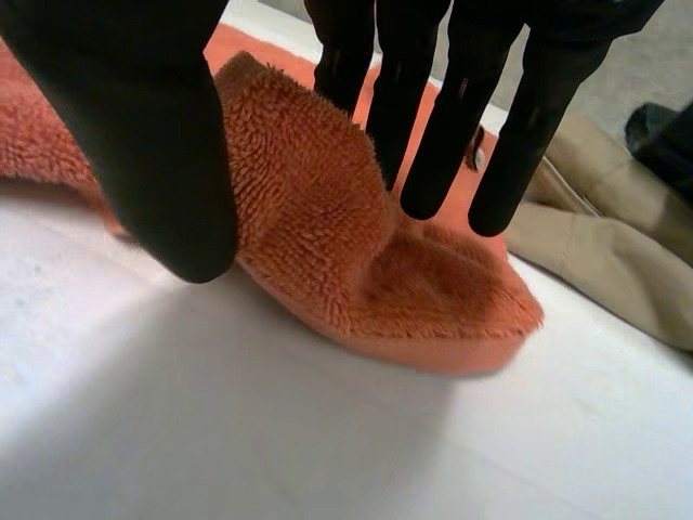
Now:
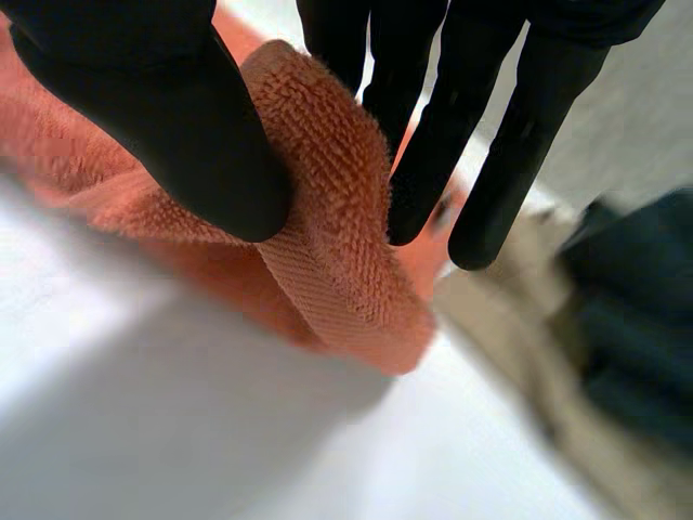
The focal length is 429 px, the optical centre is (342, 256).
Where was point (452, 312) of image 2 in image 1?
[532, 250]
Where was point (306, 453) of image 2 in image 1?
[434, 441]
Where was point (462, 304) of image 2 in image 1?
[542, 239]
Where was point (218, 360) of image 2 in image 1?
[282, 344]
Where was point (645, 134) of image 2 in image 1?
[653, 51]
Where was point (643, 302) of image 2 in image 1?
out of view
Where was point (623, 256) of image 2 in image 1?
out of view
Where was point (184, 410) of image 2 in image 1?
[256, 414]
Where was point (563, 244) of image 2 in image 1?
[634, 148]
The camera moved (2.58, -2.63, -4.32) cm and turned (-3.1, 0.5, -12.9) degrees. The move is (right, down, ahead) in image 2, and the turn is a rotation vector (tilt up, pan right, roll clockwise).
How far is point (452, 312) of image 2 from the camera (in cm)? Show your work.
Match in image 1: (532, 250)
Lens distortion: small
Corrected for the turn = (532, 250) rotated by (3.1, -0.5, 12.9) degrees = (527, 269)
Shift in x = 527 - 452 = 75 px
Pixels from centre = 527 - 342 = 185 px
Depth = (focal length * move right - pixels from centre * move ahead) / shift = (429 * 2.58 - 185 * (-4.32)) / 75 = (1106.82 - (-799.2)) / 75 = 1906.02 / 75 = 25.4 cm
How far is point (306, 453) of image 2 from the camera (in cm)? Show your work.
Match in image 1: (434, 441)
Lens distortion: small
Corrected for the turn = (434, 441) rotated by (3.1, -0.5, 12.9) degrees = (388, 429)
Shift in x = 388 - 306 = 82 px
Pixels from centre = 388 - 342 = 46 px
Depth = (focal length * move right - pixels from centre * move ahead) / shift = (429 * 2.58 - 46 * (-4.32)) / 82 = (1106.82 - (-198.72)) / 82 = 1305.54 / 82 = 15.9 cm
